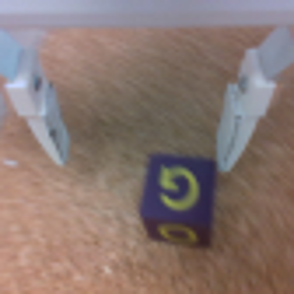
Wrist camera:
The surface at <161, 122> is 0.0 cm above the work surface.
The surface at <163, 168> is 3.7 cm above the work surface.
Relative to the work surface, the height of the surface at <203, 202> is 3.6 cm.
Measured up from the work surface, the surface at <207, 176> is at 3.6 cm.
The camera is 19.8 cm above the work surface.
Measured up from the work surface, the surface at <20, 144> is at 0.0 cm.
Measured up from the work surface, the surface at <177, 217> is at 3.6 cm.
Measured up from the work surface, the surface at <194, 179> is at 3.6 cm.
